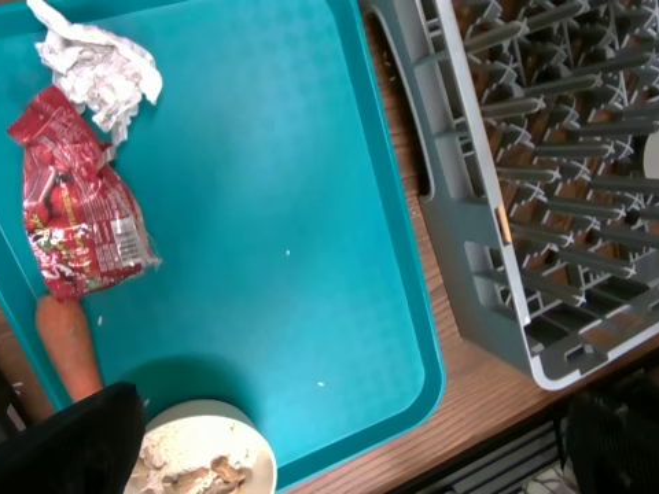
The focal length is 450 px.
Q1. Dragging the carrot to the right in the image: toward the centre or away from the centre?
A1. toward the centre

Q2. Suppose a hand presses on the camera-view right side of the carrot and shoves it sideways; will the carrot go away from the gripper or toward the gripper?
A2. away from the gripper

